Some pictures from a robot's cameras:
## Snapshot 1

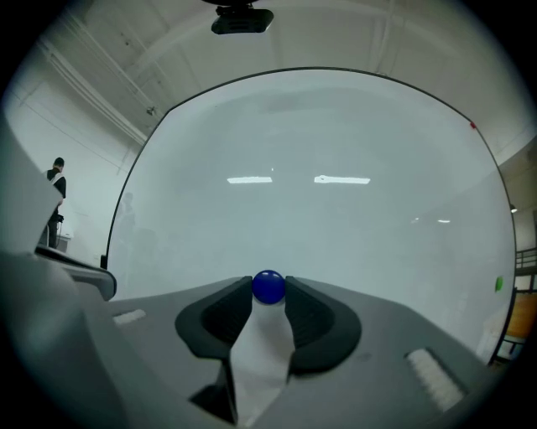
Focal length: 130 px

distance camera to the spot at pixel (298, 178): 4.9 inches
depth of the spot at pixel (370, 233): 3.7 inches
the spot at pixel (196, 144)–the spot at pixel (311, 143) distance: 7.4 inches
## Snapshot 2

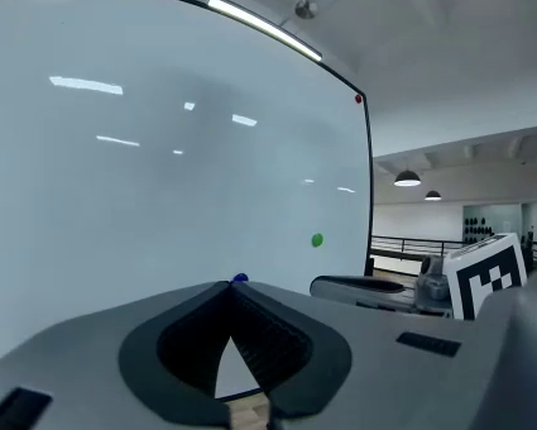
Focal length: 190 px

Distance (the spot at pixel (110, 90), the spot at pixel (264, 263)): 16.1 inches
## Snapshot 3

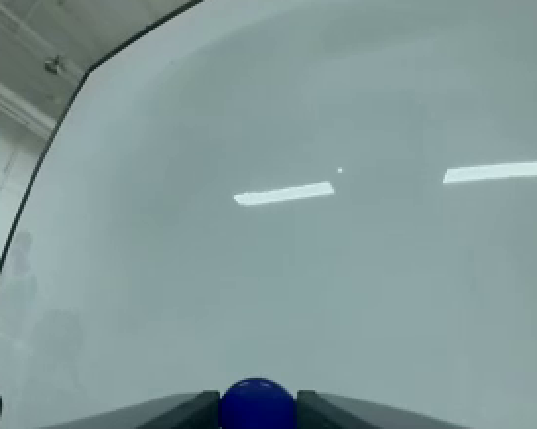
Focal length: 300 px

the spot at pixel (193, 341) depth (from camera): 5.9 inches
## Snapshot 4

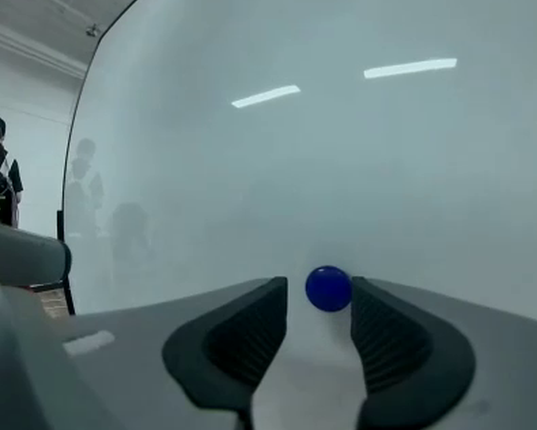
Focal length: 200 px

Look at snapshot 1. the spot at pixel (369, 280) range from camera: 3.3 inches
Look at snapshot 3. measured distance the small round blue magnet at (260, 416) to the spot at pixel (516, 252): 4.7 inches
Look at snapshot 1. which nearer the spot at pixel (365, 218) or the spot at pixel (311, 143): The spot at pixel (365, 218)
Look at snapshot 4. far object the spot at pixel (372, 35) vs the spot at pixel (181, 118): The spot at pixel (181, 118)
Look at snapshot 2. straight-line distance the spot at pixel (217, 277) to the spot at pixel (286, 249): 5.9 inches
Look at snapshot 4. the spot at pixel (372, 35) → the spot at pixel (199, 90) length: 6.4 inches
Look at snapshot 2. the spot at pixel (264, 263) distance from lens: 14.5 inches
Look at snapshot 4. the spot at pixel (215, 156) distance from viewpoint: 6.6 inches
